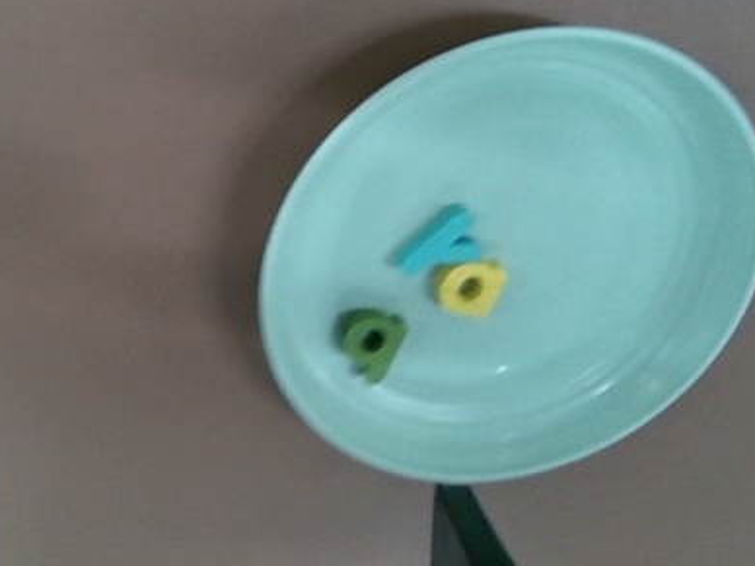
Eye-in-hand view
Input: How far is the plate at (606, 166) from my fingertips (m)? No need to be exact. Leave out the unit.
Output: 0.21
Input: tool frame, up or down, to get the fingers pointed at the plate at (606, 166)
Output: up
